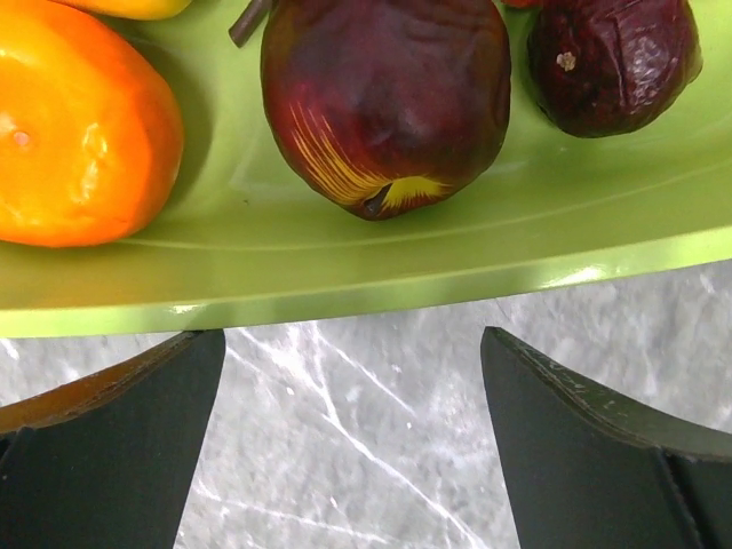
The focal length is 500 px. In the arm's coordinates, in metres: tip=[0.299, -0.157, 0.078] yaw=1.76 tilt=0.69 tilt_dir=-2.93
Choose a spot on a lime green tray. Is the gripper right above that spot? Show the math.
Lime green tray: at (724, 185)
Where the gripper would land: (361, 287)
Offset right in the picture ≈ 0.117 m
Offset up in the picture ≈ 0.046 m
Picture right, in the arm's axes = (cos(yaw), sin(yaw)) = (cos(1.76), sin(1.76)) = (-0.188, 0.982)
Picture up, in the arm's axes = (-sin(yaw), cos(yaw)) = (-0.982, -0.188)
Move = offset right × picture right + offset up × picture up = 0.117 × (-0.188, 0.982) + 0.046 × (-0.982, -0.188) = (-0.067, 0.106) m
Goal = tip + move = (0.299, -0.157) + (-0.067, 0.106) = (0.232, -0.051) m
Distance to move = √((-0.067)² + 0.106²) = 0.125 m
Lined up (within 0.02 m)? 0.125 ≥ 0.02, so no
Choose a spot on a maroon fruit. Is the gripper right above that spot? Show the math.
Maroon fruit: at (613, 48)
Where the gripper would land: (361, 287)
Offset right in the picture ≈ 0.077 m
Offset up in the picture ≈ 0.086 m
Picture right, in the arm's axes = (cos(yaw), sin(yaw)) = (cos(1.76), sin(1.76)) = (-0.188, 0.982)
Picture up, in the arm's axes = (-sin(yaw), cos(yaw)) = (-0.982, -0.188)
Move = offset right × picture right + offset up × picture up = 0.077 × (-0.188, 0.982) + 0.086 × (-0.982, -0.188) = (-0.099, 0.059) m
Goal = tip + move = (0.299, -0.157) + (-0.099, 0.059) = (0.200, -0.098) m
Distance to move = √((-0.099)² + 0.059²) = 0.115 m
Lined up (within 0.02 m)? 0.115 ≥ 0.02, so no
